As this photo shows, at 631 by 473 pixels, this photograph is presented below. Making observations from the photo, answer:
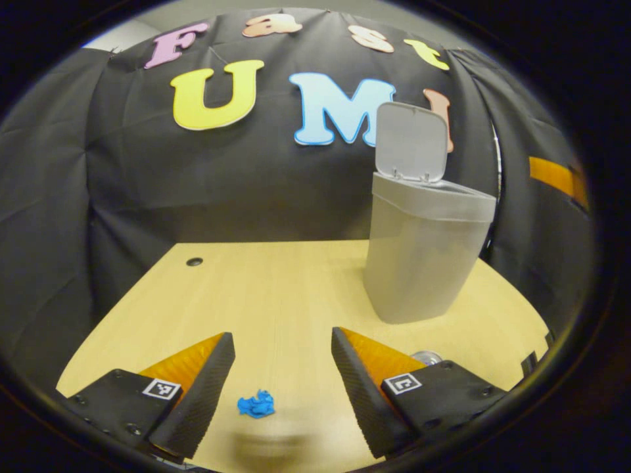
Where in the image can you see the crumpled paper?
(256,404)

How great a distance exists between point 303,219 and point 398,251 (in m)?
0.424

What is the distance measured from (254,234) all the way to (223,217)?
0.411 feet

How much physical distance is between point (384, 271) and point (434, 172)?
31.9 centimetres

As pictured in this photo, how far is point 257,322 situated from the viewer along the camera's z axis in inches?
14.65

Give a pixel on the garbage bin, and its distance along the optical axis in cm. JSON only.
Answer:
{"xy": [419, 263], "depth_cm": 31.7}

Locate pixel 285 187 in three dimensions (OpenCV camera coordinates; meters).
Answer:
(-0.092, -0.180, 0.656)

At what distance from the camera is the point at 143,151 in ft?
1.617

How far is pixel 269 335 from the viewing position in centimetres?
34.2

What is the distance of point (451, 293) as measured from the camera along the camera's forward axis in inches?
14.25

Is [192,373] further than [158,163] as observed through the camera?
No

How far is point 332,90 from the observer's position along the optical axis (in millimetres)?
554

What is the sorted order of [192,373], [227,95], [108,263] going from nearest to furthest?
[192,373] < [227,95] < [108,263]

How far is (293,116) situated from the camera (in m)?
0.569

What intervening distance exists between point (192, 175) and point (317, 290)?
0.559 meters

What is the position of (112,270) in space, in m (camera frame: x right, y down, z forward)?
(-0.926, 0.182, 0.619)

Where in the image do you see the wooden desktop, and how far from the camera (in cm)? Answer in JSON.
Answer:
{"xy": [265, 282], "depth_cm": 50.4}

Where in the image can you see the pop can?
[426, 357]

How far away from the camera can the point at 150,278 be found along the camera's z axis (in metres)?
0.451

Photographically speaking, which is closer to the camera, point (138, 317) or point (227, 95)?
point (138, 317)

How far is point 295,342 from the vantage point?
0.331 meters
